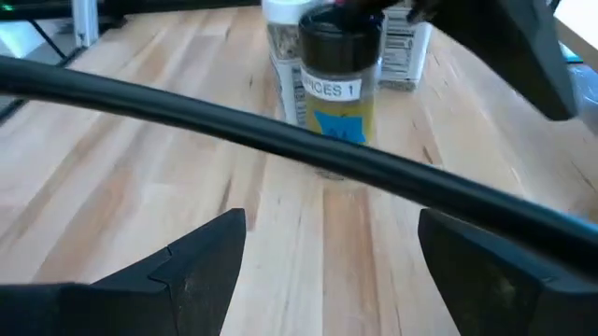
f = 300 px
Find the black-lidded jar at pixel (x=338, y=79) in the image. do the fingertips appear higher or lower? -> Lower.
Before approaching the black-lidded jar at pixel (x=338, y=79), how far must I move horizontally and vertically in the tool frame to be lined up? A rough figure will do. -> Right: 1 cm, then up: 4 cm.
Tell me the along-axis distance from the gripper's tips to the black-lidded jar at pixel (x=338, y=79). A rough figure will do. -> Approximately 7 cm.
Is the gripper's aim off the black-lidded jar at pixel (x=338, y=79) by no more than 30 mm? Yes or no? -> No.
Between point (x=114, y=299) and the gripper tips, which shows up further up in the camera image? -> The gripper tips.
